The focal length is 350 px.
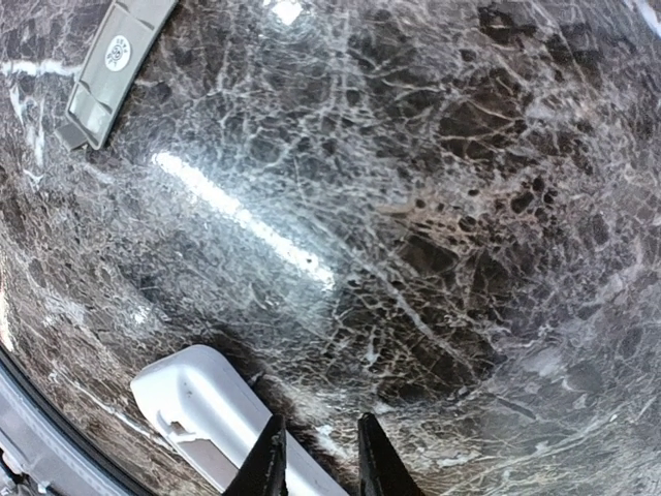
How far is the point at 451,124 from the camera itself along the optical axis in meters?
0.07

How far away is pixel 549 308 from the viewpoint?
7.7 centimetres

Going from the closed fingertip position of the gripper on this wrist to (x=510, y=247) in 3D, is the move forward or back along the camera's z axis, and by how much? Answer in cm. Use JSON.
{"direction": "back", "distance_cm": 1.8}

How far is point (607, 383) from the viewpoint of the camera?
7.8 centimetres

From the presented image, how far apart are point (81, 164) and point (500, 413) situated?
0.16 metres

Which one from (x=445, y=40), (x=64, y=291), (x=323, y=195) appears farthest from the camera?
(x=64, y=291)

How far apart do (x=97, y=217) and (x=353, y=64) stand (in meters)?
0.10

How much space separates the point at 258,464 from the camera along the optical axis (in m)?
0.07

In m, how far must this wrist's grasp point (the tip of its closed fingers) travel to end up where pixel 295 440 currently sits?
0.03

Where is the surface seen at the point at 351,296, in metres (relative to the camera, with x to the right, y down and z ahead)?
(0.008, 0.012, 0.092)

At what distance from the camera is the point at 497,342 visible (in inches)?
3.33

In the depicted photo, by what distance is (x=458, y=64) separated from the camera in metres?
0.07

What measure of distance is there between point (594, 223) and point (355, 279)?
0.06 metres

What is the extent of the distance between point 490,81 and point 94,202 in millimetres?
126

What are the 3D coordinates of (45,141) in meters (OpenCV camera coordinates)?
(-0.108, -0.042, 0.106)

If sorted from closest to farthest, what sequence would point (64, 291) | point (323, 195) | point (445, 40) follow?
point (445, 40) < point (323, 195) < point (64, 291)

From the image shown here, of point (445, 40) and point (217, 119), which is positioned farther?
point (217, 119)

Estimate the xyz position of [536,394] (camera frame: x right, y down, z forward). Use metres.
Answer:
(0.065, 0.044, 0.086)

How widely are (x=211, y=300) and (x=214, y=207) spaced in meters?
0.03

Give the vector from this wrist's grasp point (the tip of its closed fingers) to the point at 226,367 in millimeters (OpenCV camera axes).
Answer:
(-30, -15, 11)

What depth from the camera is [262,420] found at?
0.346 feet

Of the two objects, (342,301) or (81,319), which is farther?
(81,319)

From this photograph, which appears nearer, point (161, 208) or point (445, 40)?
point (445, 40)

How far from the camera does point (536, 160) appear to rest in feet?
0.22

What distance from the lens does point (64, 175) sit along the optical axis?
0.354ft

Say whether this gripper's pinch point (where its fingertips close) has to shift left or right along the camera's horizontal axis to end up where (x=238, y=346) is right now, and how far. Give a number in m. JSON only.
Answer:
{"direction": "left", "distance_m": 0.027}

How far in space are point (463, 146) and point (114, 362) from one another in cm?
16.1
